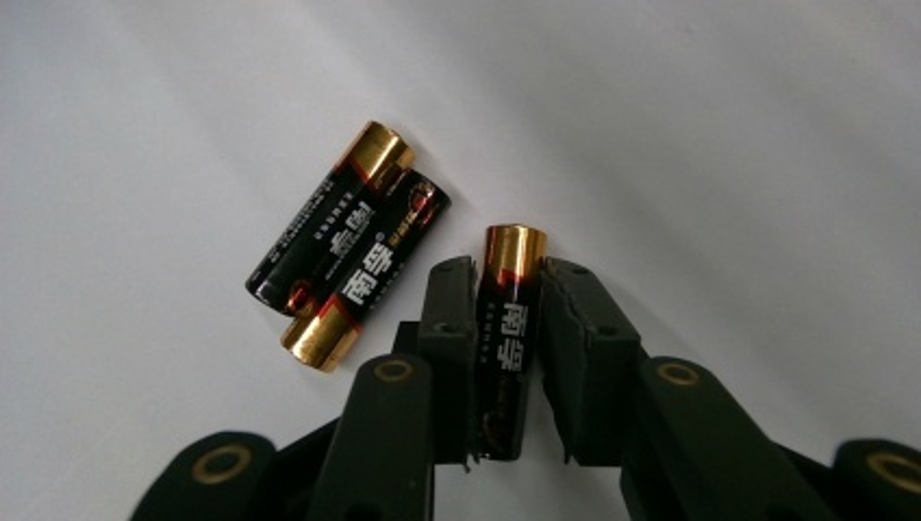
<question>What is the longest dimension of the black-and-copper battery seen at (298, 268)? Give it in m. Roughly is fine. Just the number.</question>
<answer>0.05</answer>
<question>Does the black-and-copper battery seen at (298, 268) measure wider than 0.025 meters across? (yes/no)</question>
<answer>No.</answer>
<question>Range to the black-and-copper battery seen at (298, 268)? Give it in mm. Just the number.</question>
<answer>105</answer>
